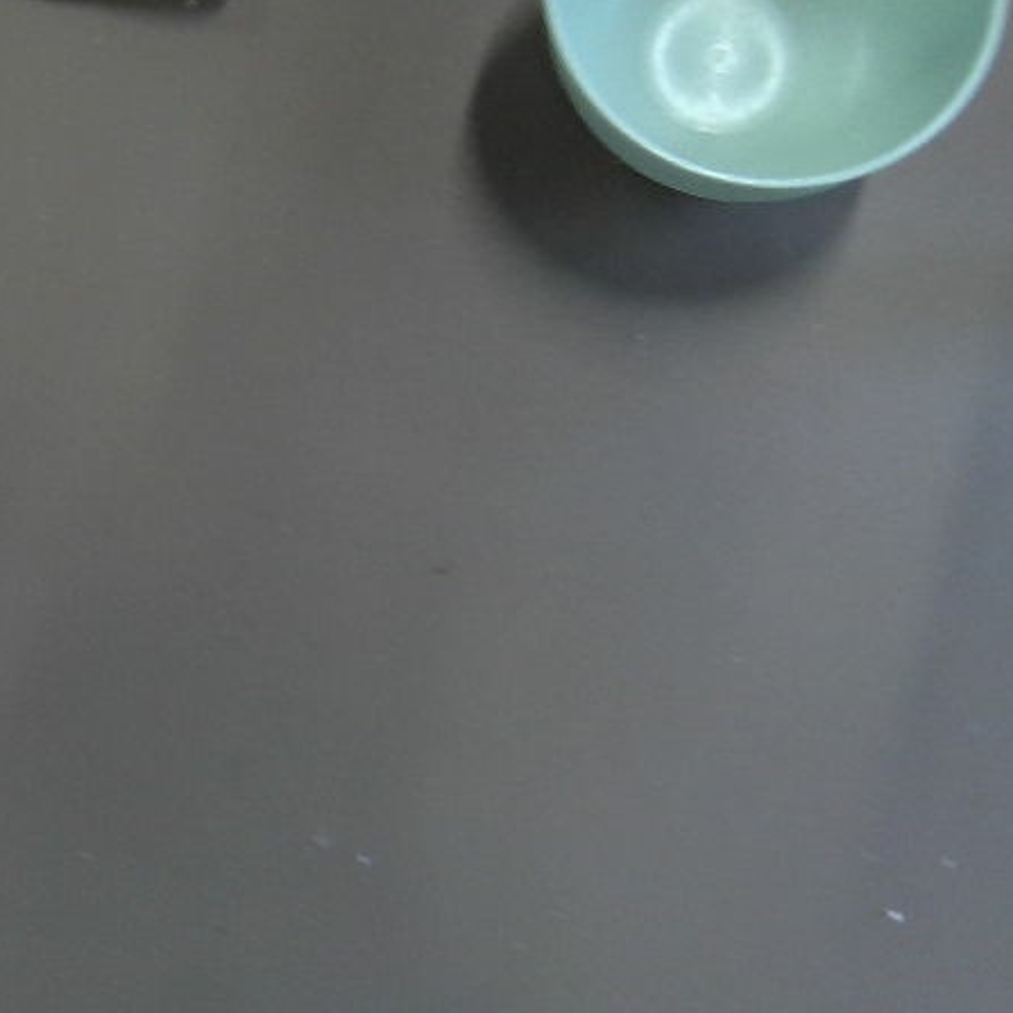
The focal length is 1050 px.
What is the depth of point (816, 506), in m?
0.34
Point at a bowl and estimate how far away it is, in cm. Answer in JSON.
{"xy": [773, 50], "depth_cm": 35.7}
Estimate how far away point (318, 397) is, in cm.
34.9
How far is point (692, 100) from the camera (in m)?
0.36
